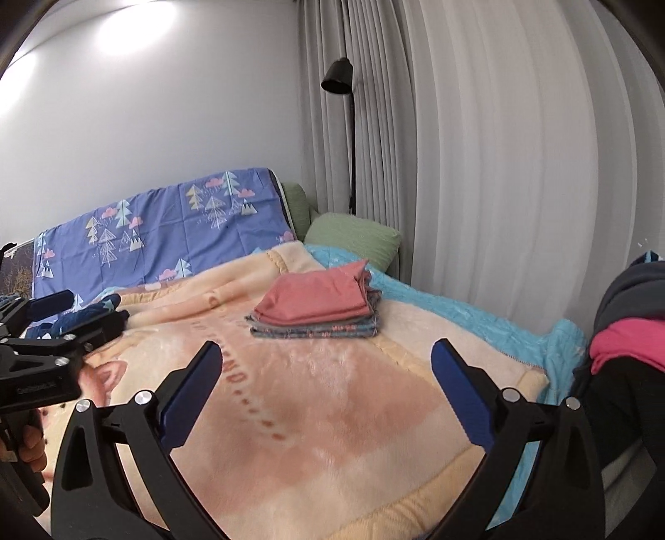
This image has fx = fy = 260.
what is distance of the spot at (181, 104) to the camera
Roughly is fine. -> 41 inches
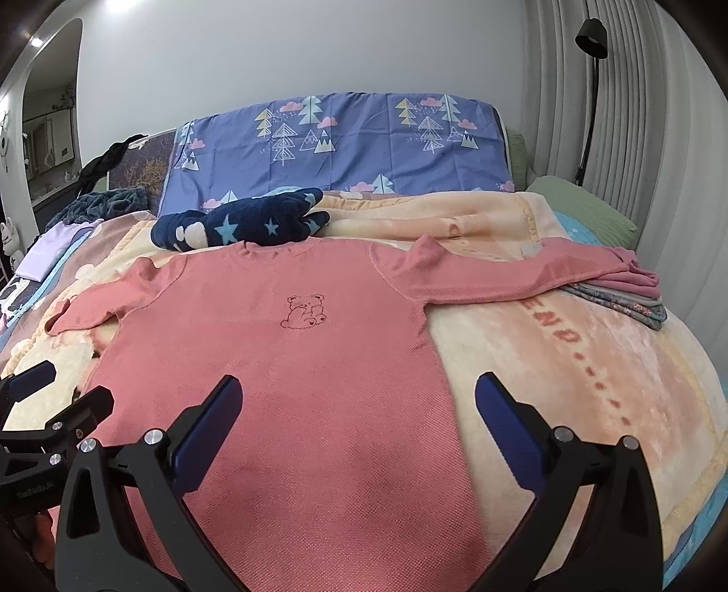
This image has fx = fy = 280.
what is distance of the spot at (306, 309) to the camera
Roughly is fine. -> 11 inches
